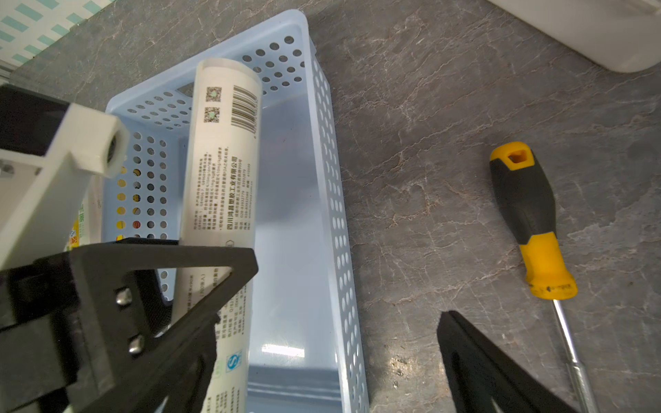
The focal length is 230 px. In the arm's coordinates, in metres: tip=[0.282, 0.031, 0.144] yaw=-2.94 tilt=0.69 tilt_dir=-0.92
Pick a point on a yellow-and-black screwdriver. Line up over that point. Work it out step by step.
Yellow-and-black screwdriver: pixel (526, 214)
Where the gripper would land: (375, 278)
Offset right in the image ≈ 0.113 m
Offset up in the image ≈ 0.052 m
Image right, in the arm's axes = (cos(yaw), sin(yaw)) = (cos(-2.94), sin(-2.94)) = (-0.980, -0.200)
Image up, in the arm's axes = (-sin(yaw), cos(yaw)) = (0.200, -0.980)
Move = offset right × image right + offset up × image up = 0.113 × (-0.980, -0.200) + 0.052 × (0.200, -0.980) = (-0.100, -0.074) m
New position = tip + move = (0.282, 0.031) + (-0.100, -0.074) = (0.182, -0.043) m
Length of the move = √((-0.100)² + (-0.074)²) = 0.124 m
Lined up already (within 0.02 m)? 0.124 ≥ 0.02, so no
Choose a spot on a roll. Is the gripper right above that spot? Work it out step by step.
Roll: pixel (222, 161)
Where the gripper would land: (375, 278)
Offset right in the image ≈ -0.080 m
Offset up in the image ≈ 0.083 m
Image right, in the arm's axes = (cos(yaw), sin(yaw)) = (cos(-2.94), sin(-2.94)) = (-0.980, -0.200)
Image up, in the arm's axes = (-sin(yaw), cos(yaw)) = (0.200, -0.980)
Move = offset right × image right + offset up × image up = -0.080 × (-0.980, -0.200) + 0.083 × (0.200, -0.980) = (0.095, -0.065) m
New position = tip + move = (0.282, 0.031) + (0.095, -0.065) = (0.377, -0.034) m
Length of the move = √(0.095² + (-0.065)²) = 0.115 m
Lined up (within 0.02 m)? 0.115 ≥ 0.02, so no
